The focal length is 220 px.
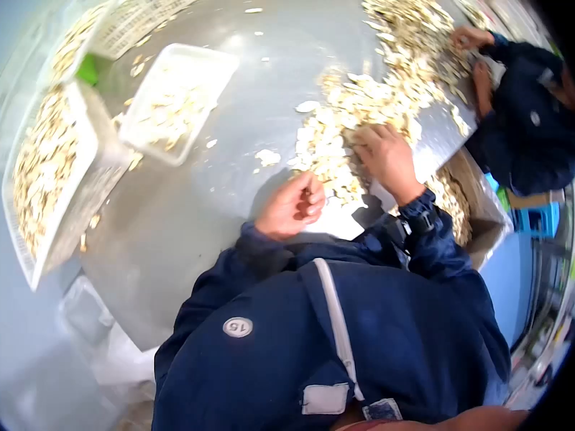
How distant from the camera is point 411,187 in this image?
1.040 feet

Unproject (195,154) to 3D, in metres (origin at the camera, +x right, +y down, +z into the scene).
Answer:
(-0.183, -0.123, 0.405)

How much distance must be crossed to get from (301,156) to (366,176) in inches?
5.25

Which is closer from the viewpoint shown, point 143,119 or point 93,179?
point 93,179

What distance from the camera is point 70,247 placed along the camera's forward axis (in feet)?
1.251

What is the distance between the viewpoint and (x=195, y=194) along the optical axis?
418mm

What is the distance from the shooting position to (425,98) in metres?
0.388

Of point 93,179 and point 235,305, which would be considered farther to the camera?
point 93,179

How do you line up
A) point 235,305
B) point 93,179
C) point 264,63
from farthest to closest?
1. point 264,63
2. point 93,179
3. point 235,305

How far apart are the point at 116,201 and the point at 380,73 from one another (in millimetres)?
684

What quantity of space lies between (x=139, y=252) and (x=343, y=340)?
46.7 cm

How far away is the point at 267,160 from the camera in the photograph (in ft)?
1.341

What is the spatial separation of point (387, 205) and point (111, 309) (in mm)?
760

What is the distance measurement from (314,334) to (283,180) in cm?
29.6

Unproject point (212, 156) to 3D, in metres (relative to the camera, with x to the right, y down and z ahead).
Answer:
(-0.147, -0.117, 0.408)

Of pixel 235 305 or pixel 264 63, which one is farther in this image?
pixel 264 63

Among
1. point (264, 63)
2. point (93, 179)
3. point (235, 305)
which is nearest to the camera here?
point (235, 305)

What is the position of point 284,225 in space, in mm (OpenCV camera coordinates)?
(-5, 17, 380)

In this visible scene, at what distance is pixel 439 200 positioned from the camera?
648mm

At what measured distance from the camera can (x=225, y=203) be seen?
16.52 inches

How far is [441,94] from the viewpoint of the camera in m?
0.392

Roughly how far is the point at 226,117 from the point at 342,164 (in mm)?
245

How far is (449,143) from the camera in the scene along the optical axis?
1.334 feet
